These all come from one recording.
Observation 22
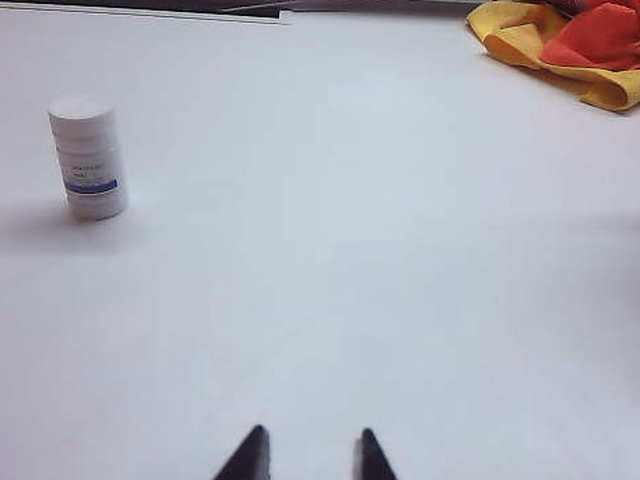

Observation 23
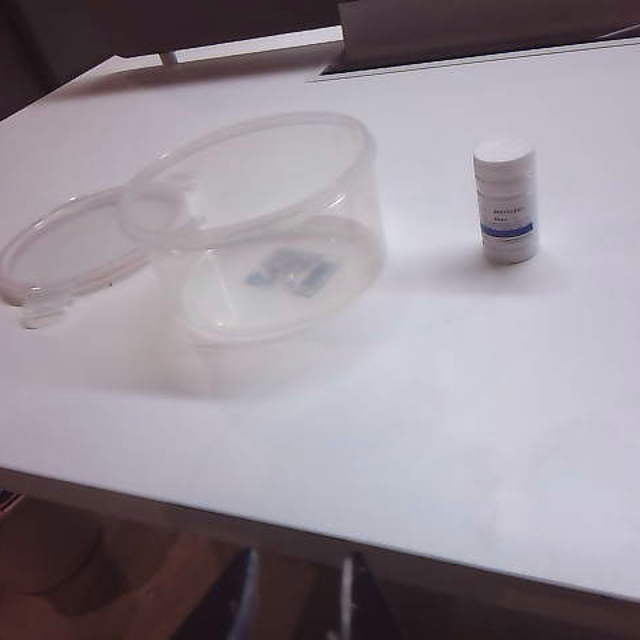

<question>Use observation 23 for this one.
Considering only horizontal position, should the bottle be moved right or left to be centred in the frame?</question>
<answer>left</answer>
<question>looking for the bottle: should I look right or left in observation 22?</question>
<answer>left</answer>
